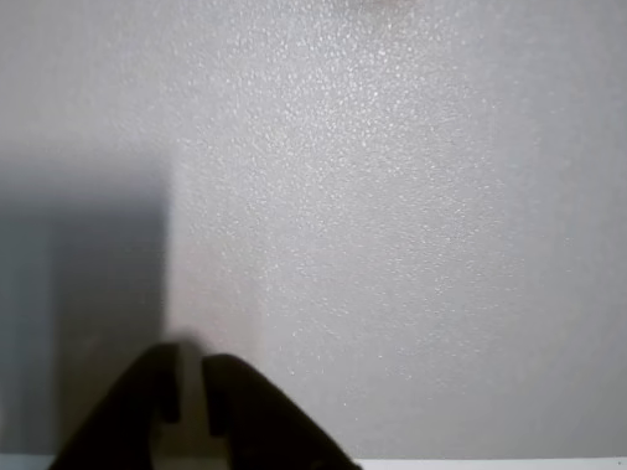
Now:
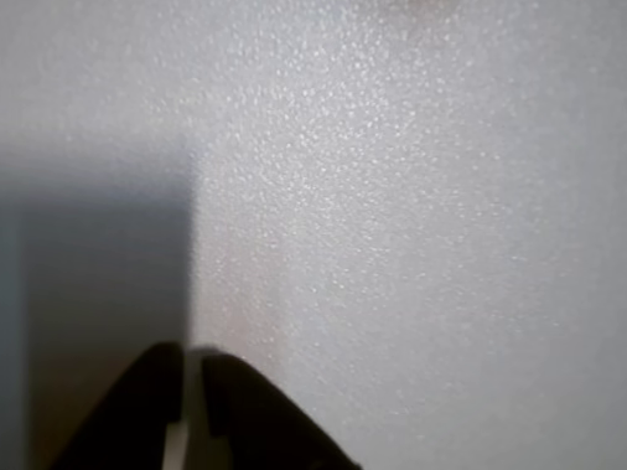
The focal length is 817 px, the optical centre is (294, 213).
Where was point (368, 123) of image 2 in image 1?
[340, 101]
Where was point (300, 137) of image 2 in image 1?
[287, 117]
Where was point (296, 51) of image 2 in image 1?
[282, 42]
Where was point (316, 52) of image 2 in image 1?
[299, 43]
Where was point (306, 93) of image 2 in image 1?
[290, 77]
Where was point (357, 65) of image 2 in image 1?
[331, 53]
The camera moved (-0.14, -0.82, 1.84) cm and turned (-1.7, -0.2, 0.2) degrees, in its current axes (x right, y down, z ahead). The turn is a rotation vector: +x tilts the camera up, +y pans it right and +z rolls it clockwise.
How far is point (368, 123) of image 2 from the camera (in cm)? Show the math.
Same point in image 1: (340, 101)
Lens distortion: small
With the camera's turn undone = (340, 101) rotated by (1.7, 0.2, -0.2) degrees = (343, 76)
Parallax in y = 76 - 123 = -47 px
Pixels from centre = 76 - 213 = -137 px
Depth = (focal length × move down - pixels from centre × move ahead) / parallax = (817 × (-0.82) - (-137) × 1.84) / (-47) = (-669.94 - (-252.08)) / (-47) = -417.86 / (-47) = 8.9 cm
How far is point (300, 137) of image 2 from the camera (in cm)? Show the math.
Same point in image 1: (287, 117)
Lens distortion: small
With the camera's turn undone = (287, 117) rotated by (1.7, 0.2, -0.2) degrees = (289, 92)
Parallax in y = 92 - 137 = -45 px
Pixels from centre = 92 - 213 = -121 px
Depth = (focal length × move down - pixels from centre × move ahead) / parallax = (817 × (-0.82) - (-121) × 1.84) / (-45) = (-669.94 - (-222.64)) / (-45) = -447.3 / (-45) = 9.9 cm
